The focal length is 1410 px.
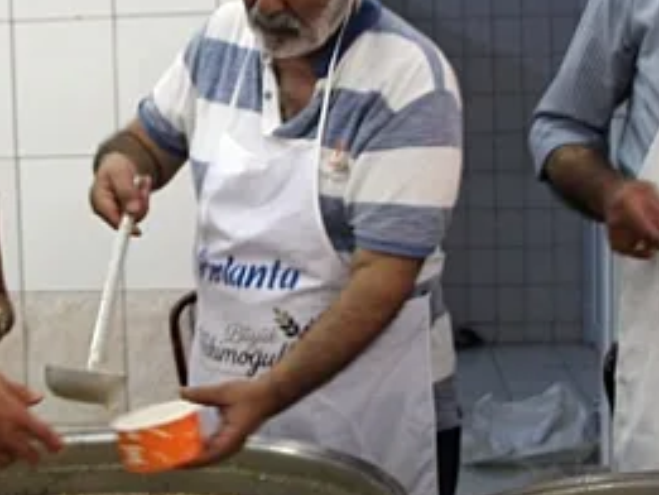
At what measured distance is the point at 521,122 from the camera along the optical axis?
7263mm

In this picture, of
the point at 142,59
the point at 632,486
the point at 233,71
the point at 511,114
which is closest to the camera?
the point at 632,486

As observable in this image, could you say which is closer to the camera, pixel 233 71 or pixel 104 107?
pixel 233 71

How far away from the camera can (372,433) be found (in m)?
2.38

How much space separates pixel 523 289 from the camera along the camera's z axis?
24.2 ft

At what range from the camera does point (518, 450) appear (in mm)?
5121

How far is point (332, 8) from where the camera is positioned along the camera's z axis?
2.31 meters

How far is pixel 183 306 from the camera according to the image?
3388 mm

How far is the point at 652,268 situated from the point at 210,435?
823 mm

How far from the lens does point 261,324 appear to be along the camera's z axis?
7.69 ft

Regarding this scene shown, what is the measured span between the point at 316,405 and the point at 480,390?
3.97m

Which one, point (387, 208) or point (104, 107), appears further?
point (104, 107)

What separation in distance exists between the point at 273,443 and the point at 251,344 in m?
0.20

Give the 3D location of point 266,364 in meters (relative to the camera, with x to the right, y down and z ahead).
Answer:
(-0.11, 0.19, 2.33)

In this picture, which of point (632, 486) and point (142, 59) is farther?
point (142, 59)

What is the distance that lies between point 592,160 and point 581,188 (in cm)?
6

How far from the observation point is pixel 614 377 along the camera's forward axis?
251 centimetres

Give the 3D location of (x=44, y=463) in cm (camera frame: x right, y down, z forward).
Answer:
(-47, 36, 230)

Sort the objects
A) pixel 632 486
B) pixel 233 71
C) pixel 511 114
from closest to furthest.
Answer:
pixel 632 486 < pixel 233 71 < pixel 511 114

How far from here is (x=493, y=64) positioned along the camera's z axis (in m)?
7.25

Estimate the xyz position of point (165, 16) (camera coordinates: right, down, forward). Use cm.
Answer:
(-41, -58, 353)

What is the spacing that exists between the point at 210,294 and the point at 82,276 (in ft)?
4.19

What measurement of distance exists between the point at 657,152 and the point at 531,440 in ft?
9.88
